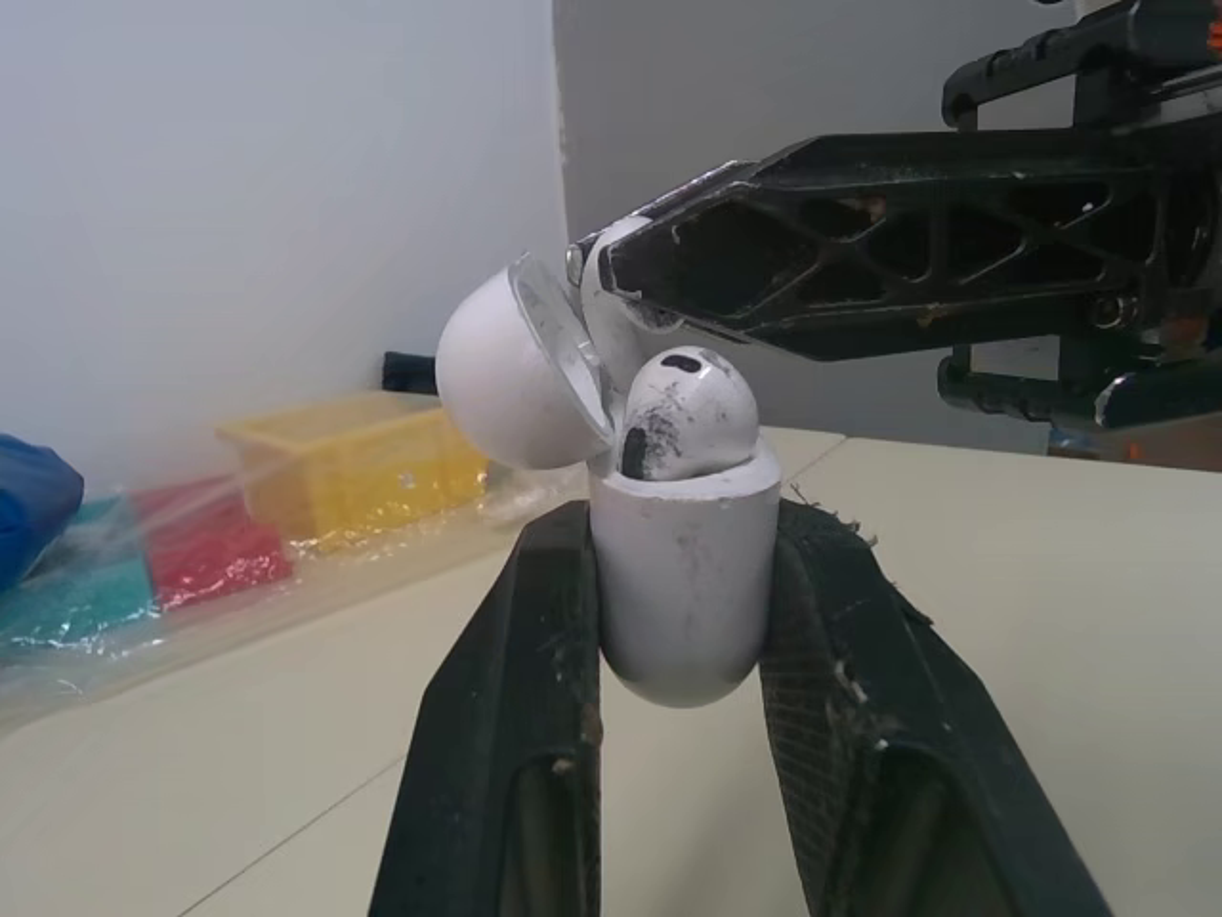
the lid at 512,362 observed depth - 7.3 centimeters.
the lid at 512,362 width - 1.7 centimeters.
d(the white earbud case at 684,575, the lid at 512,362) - 2.7 centimeters.
